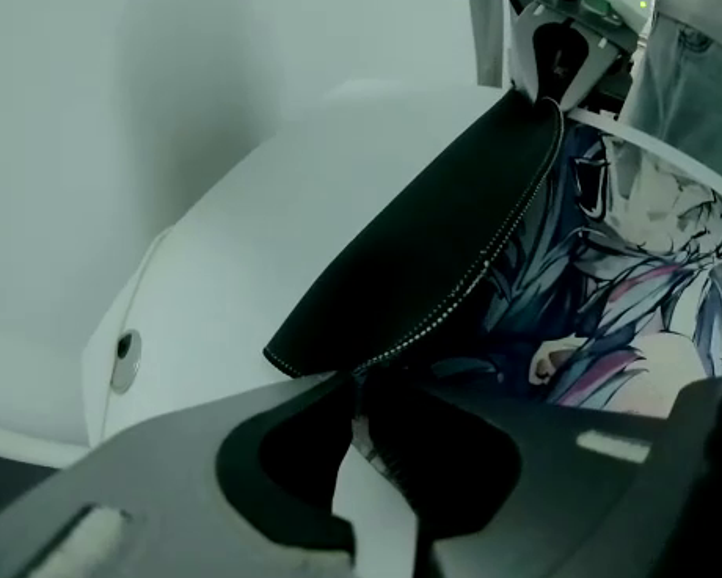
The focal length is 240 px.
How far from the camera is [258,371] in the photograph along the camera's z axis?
136mm

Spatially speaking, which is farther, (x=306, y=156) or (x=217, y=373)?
(x=306, y=156)

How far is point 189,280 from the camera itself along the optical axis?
196 mm

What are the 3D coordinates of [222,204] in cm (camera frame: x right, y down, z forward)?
(-16.1, -9.4, 23.7)

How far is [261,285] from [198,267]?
9.1 cm

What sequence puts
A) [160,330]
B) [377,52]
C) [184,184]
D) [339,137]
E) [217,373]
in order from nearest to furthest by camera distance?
[217,373]
[160,330]
[339,137]
[184,184]
[377,52]

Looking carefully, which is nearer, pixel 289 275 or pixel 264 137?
pixel 289 275

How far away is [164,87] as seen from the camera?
0.589 feet

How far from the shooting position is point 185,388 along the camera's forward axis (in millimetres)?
148

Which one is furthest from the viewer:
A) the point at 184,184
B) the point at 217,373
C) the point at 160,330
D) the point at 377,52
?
the point at 377,52

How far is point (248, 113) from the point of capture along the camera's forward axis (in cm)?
28.2

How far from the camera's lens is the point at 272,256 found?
17.4cm

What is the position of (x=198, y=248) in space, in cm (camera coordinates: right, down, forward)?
(-16.8, -3.8, 21.3)

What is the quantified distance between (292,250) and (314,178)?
82 millimetres

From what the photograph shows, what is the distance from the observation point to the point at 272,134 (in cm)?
32.1

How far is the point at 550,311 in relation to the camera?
11.3 centimetres

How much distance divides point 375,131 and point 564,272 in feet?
0.695

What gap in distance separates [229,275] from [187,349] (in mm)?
69

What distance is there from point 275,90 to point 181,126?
16.1 centimetres

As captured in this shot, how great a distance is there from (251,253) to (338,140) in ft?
0.503

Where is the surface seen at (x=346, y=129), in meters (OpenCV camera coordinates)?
(-0.016, -0.180, 0.231)

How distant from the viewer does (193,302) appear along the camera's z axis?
181 mm
